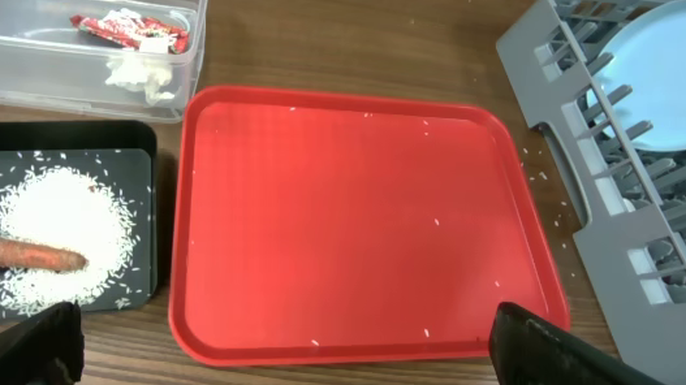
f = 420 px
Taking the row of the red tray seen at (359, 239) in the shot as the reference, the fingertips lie below it.
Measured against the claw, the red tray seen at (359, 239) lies right.
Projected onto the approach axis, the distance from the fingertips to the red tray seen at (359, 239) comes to 303 mm.
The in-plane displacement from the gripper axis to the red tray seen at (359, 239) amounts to 75 mm right and 187 mm down.
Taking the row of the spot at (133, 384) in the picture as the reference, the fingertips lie above it.
